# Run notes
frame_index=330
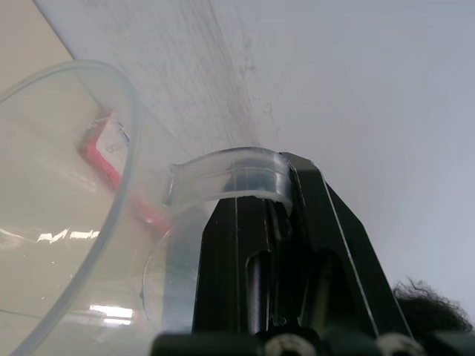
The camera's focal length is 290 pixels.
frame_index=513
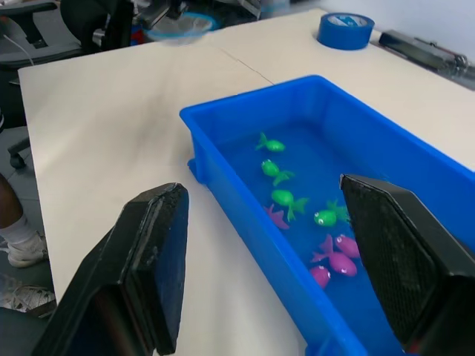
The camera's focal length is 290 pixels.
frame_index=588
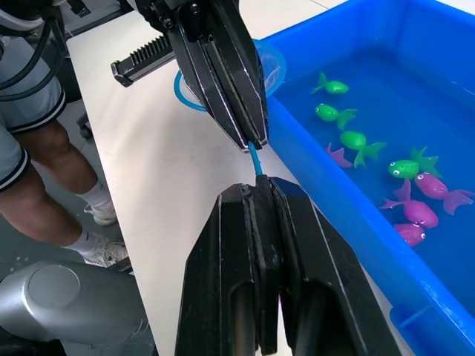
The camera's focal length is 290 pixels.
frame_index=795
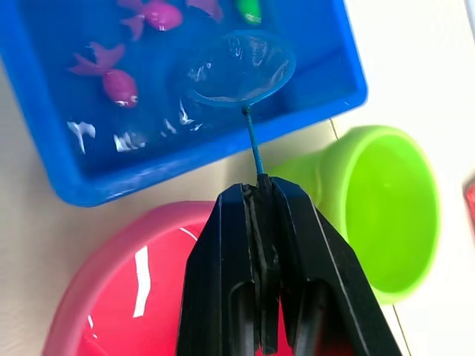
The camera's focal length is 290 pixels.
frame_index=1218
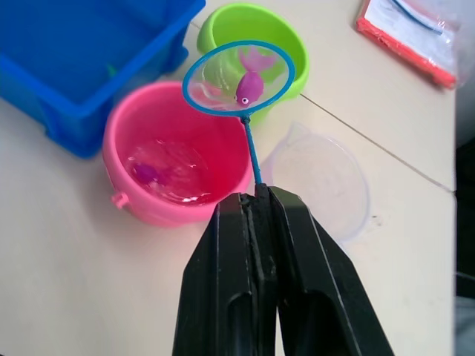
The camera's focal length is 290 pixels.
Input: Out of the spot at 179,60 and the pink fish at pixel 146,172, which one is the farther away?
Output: spot at 179,60
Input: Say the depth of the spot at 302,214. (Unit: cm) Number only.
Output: 7.1
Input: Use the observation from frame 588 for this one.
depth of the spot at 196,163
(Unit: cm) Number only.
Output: 31.9
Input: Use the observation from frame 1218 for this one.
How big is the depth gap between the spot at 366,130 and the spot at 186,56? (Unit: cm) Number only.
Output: 8.9
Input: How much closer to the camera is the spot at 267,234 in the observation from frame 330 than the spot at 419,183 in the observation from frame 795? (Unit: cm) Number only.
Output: 16.2
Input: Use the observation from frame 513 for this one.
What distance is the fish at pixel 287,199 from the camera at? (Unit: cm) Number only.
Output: 30.3
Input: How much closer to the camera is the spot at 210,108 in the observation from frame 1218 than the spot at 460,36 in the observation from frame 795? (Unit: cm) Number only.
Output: 27.4
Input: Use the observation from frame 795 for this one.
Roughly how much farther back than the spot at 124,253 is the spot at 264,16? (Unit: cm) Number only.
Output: 10.3
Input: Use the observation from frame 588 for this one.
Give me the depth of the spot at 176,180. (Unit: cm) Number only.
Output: 31.2
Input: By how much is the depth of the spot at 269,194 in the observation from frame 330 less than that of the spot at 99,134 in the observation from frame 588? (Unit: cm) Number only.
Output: 31.5
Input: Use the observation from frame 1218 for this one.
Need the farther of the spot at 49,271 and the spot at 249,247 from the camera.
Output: spot at 49,271
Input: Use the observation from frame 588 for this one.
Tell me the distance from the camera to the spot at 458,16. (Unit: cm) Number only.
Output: 25.7
